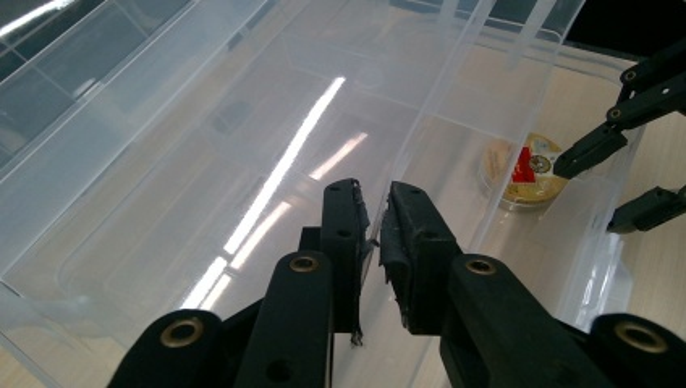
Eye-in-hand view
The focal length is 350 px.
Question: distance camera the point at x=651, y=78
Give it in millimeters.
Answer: Somewhere near 197 millimeters.

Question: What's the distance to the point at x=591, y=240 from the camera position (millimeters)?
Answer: Roughly 195 millimeters.

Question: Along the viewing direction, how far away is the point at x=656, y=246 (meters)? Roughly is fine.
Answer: About 0.28 meters from the camera.

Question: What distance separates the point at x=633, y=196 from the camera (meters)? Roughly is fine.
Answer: It's roughly 0.30 meters from the lens.

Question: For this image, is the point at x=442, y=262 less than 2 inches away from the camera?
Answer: nope

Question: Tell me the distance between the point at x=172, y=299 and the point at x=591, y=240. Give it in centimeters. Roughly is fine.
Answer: It's about 30 centimeters.

